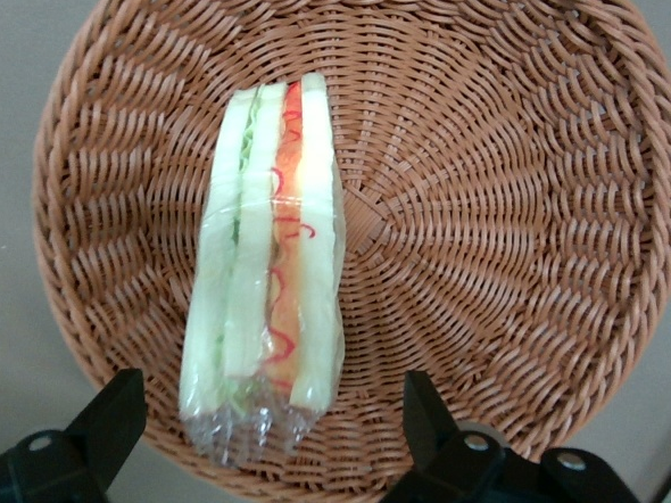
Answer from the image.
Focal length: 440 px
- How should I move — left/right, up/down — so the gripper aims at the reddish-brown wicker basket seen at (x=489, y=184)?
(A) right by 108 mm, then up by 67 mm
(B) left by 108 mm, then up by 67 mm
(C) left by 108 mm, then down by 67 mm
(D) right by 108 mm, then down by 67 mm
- A
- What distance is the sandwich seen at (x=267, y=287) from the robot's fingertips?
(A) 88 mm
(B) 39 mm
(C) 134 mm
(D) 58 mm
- B
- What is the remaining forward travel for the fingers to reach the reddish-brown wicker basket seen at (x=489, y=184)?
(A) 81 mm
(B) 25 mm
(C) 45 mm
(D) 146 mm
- A
